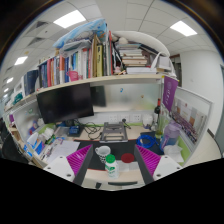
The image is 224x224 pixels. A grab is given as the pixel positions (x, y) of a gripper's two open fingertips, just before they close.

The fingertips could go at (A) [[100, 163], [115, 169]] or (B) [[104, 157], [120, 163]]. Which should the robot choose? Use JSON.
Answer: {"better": "B", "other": "slips"}

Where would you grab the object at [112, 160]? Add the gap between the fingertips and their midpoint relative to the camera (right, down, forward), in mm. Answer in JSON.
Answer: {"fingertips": [[103, 164], [118, 161]], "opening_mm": 65, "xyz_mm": [-7, 226, 335]}

